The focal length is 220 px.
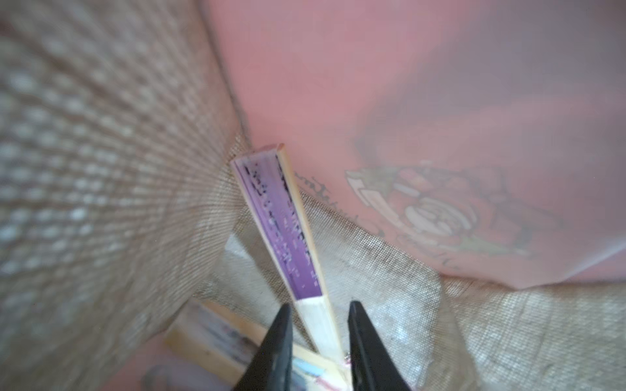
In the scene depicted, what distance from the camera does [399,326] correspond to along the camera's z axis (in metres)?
0.22

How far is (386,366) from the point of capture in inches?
2.53

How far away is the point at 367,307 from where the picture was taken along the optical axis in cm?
22.4

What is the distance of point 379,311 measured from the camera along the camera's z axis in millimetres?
223

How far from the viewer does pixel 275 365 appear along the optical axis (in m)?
0.07
